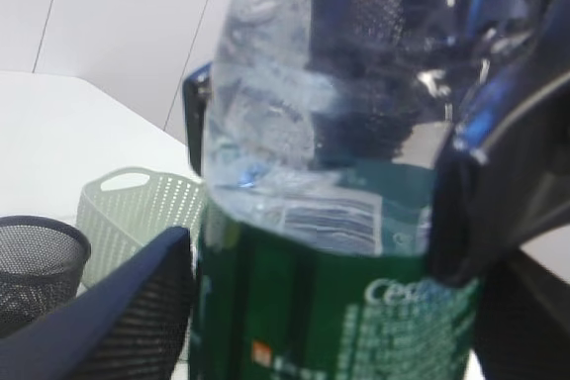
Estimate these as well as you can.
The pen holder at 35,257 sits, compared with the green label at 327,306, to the left in the photo.
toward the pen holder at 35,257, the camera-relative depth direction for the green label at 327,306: farther
